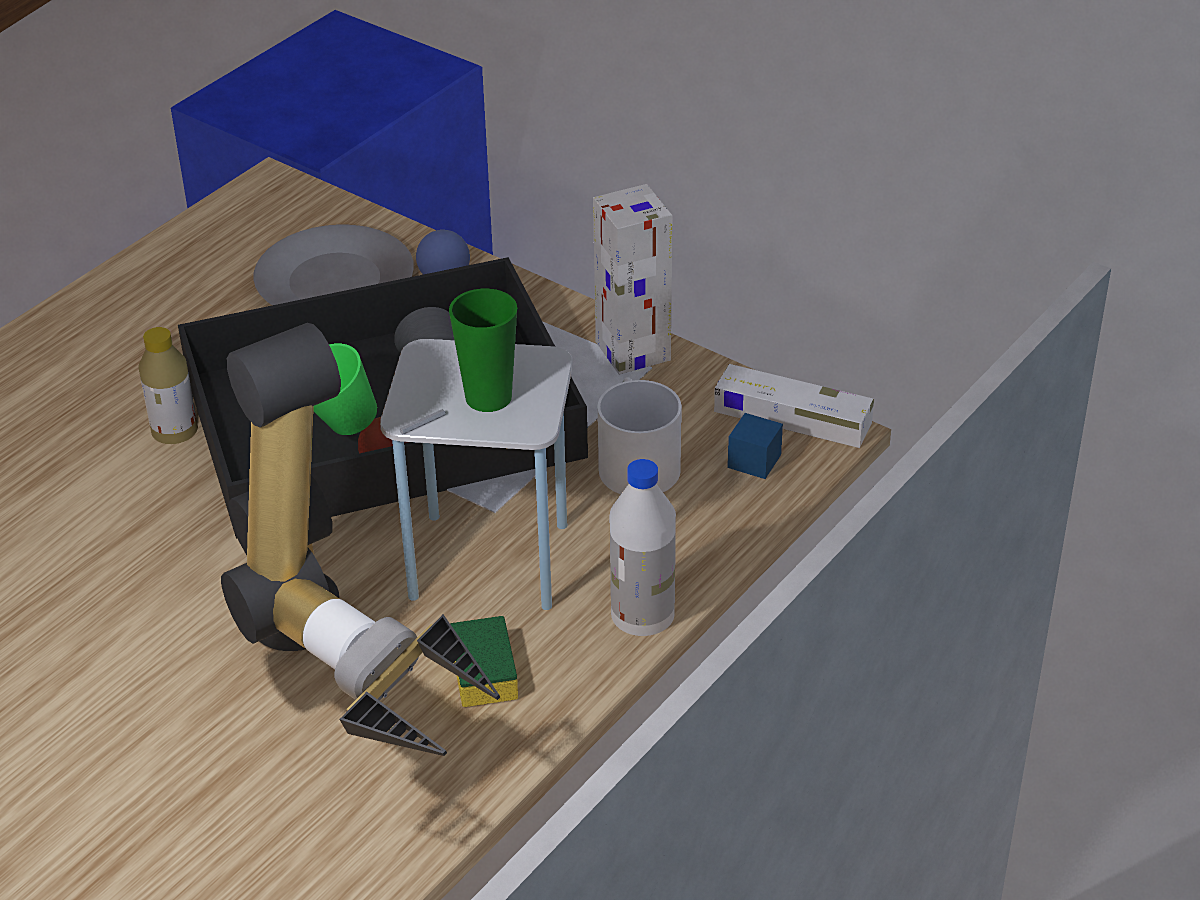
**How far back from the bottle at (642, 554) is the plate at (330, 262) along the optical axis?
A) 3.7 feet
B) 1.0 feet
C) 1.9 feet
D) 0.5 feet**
C

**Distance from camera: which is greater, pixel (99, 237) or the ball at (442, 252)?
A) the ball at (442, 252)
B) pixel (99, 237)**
B

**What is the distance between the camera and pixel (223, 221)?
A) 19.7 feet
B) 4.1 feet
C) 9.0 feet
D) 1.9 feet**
C

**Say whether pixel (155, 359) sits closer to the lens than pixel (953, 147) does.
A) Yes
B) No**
A

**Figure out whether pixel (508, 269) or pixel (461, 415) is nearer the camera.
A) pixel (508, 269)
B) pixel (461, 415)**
B

